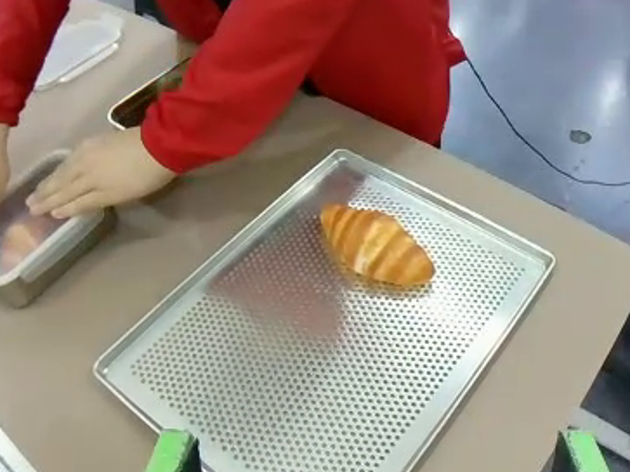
Prompt: Tell me if the golden croissant-shaped bread is wider than 10 cm.
Response: nope

Prompt: Please estimate the real-world length of the golden croissant-shaped bread, taking its longest visible dimension.
Response: 11.8 cm

Prompt: If you measured straight from the golden croissant-shaped bread at (370, 243) to the container at (23, 250) with a ruler, what would you get?
Response: 39.1 cm

